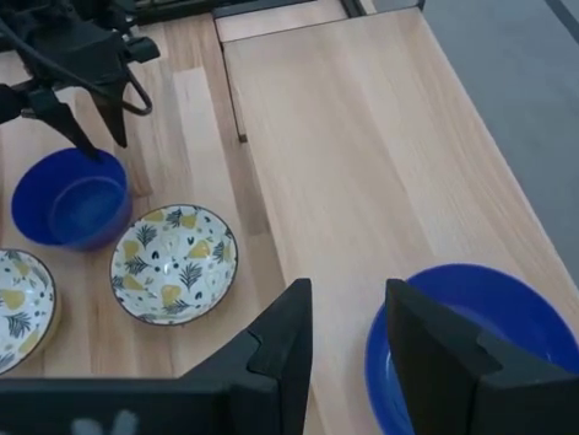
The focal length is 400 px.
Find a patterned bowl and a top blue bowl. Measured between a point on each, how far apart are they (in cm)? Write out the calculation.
Patterned bowl: pixel (174, 266), depth ≈ 42.3 cm
Top blue bowl: pixel (70, 198), depth ≈ 46.4 cm
Gap in the image plane ≈ 15.6 cm
Depth gap = 46.4 - 42.3 = 4.1 cm
Total distance = √(gap in the image plane² + depth gap²) = √(15.6² + 4.1²) = 16.1 cm
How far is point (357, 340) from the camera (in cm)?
25.8
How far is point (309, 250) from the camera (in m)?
0.286
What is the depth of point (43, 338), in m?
0.352
